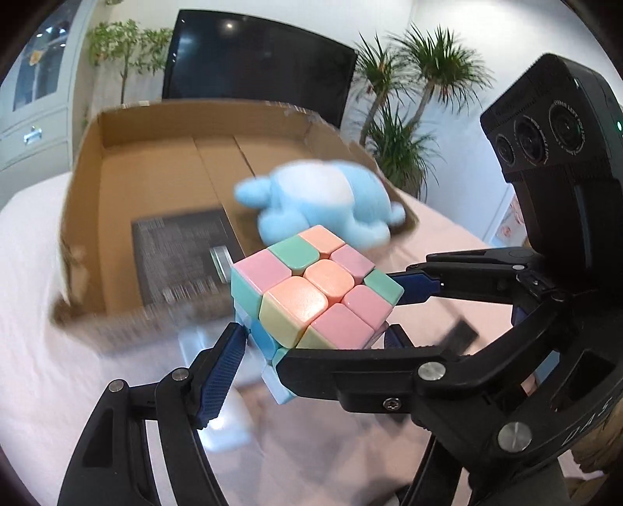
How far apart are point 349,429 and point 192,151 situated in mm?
431

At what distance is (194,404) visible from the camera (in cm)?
6.2

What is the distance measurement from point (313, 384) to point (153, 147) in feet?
1.368

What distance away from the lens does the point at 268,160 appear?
40.7cm

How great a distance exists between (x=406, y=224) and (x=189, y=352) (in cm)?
32.1

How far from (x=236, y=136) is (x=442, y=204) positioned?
1791 mm

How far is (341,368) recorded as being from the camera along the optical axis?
0.225ft

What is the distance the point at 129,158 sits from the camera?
0.272 m

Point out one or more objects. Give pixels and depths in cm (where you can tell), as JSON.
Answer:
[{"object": "cardboard box", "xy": [90, 202]}, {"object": "pink tablecloth", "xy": [58, 369]}, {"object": "pastel puzzle cube", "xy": [311, 297], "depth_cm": 10.4}, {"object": "white earbud case", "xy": [230, 424], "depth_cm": 13.0}, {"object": "pale phone stand", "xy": [194, 338], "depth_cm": 18.2}]

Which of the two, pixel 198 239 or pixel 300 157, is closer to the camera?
pixel 198 239

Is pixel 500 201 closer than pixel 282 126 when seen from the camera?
No

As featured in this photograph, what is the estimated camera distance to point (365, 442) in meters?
0.151

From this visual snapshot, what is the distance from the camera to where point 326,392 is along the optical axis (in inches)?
2.85

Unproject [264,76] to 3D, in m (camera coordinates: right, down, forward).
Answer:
(-0.246, -0.983, 1.003)

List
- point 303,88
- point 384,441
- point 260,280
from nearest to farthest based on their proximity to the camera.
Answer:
1. point 260,280
2. point 384,441
3. point 303,88

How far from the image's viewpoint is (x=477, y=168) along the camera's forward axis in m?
1.428

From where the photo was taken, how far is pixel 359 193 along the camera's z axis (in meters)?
0.291

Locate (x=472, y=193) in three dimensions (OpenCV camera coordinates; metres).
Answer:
(1.269, -0.519, 1.530)
